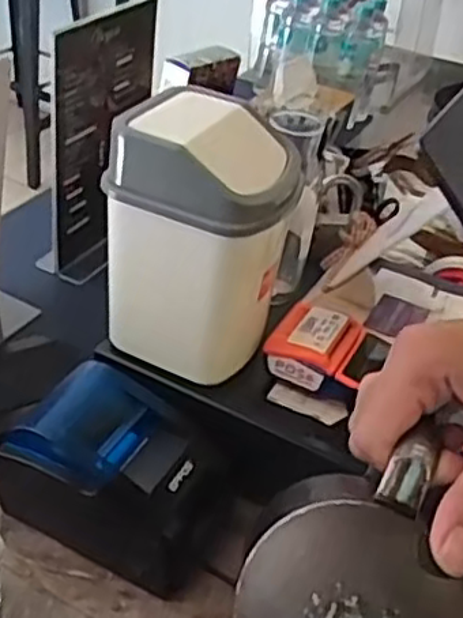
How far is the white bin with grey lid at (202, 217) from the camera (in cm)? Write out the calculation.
Edge pixels: (202, 88), (202, 385)
True size ≈ 26.1 cm
Apparent size = 385 - 88 = 297 px
Focal length ≈ 800 px
Depth = focal length × true size / apparent size = 800 × 26.1 / 297 = 70.3 cm
